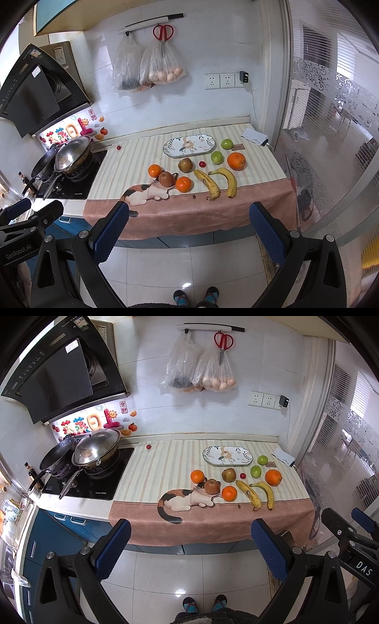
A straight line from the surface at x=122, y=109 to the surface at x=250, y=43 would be 32.7 inches long.
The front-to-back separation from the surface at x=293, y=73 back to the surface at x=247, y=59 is 5.0 inches.
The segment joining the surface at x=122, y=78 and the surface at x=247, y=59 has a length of 25.7 inches.
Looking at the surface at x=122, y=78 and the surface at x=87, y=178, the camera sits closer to the surface at x=122, y=78.
